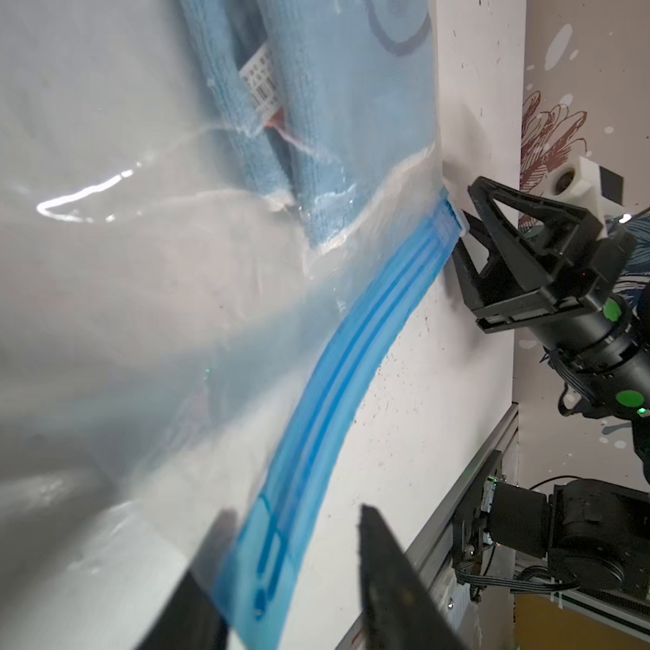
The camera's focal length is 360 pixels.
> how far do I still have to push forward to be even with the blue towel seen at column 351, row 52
roughly 112 mm
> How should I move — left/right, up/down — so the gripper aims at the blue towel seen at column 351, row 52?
21 mm to the right; 111 mm up
